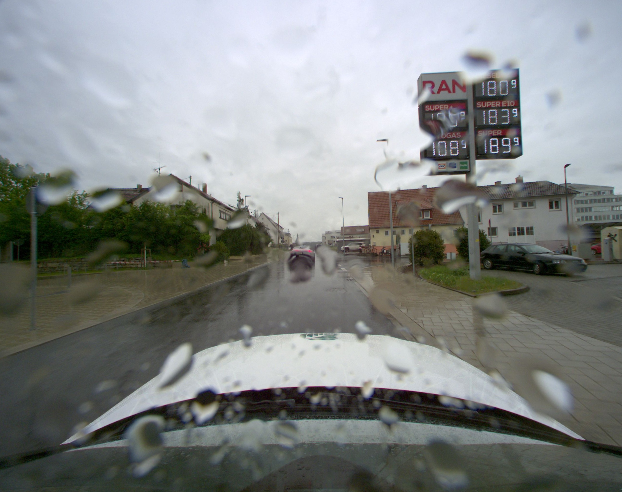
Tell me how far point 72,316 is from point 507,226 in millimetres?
38016

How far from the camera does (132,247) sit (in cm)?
2276

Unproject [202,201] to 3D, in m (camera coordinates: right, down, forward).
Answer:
(-12.75, -4.84, 26.36)

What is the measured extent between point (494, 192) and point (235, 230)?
33.6 metres

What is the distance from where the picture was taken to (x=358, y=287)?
8.49 m

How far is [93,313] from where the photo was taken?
215 inches

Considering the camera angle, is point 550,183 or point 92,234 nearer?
point 92,234

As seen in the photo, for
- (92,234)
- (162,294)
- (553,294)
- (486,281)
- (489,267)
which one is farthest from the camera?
(92,234)

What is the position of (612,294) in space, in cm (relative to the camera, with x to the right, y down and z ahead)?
(779, 130, 610)

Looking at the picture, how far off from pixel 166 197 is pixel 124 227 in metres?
8.39

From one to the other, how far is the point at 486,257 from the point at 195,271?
75.0 feet

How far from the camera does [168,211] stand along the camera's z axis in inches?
844

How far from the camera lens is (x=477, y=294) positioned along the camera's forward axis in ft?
19.9

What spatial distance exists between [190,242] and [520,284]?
75.6ft

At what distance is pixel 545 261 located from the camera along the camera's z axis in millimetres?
10076

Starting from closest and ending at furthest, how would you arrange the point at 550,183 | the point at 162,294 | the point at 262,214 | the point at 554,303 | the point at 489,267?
the point at 554,303 < the point at 162,294 < the point at 489,267 < the point at 550,183 < the point at 262,214

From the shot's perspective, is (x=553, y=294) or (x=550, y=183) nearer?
(x=553, y=294)

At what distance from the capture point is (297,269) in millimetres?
20474

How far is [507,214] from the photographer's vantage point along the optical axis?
29076 millimetres

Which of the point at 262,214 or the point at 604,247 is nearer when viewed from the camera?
the point at 604,247

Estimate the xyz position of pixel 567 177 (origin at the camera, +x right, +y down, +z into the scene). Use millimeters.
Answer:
(28059, -7352, 25937)

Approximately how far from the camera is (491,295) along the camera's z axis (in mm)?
6020

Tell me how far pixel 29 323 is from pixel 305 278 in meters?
16.5
